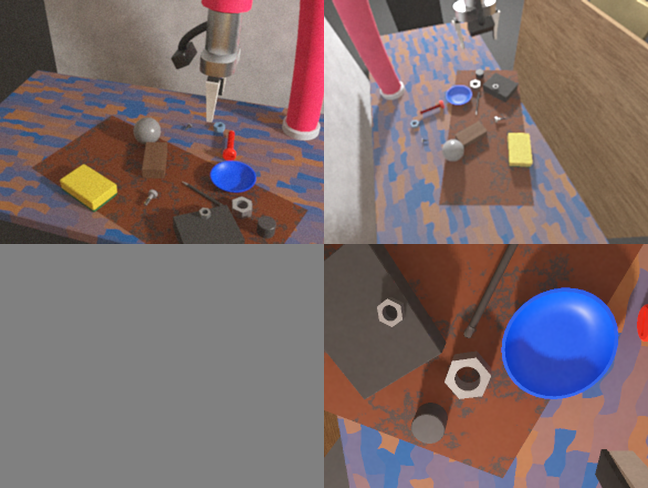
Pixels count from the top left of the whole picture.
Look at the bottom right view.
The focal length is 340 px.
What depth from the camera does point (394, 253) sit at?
0.30 meters

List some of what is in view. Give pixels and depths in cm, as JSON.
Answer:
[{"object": "box", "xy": [354, 317], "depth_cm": 28.7}, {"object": "pen", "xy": [498, 274], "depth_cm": 30.2}, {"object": "bowl", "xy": [560, 343], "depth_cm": 32.5}, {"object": "cylinder", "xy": [429, 423], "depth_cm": 33.0}, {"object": "nut", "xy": [464, 386], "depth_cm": 33.3}]

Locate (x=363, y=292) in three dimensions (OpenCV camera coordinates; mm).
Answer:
(-100, -59, 280)

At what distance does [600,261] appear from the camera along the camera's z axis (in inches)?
12.03

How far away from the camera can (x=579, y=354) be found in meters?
0.33

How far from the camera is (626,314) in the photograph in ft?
1.05

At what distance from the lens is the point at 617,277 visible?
31.0 cm

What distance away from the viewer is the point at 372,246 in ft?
0.89

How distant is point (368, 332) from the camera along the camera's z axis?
0.29m

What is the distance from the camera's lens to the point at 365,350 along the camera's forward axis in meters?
0.30

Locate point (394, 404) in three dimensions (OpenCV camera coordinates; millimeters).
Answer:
(-98, 40, 352)
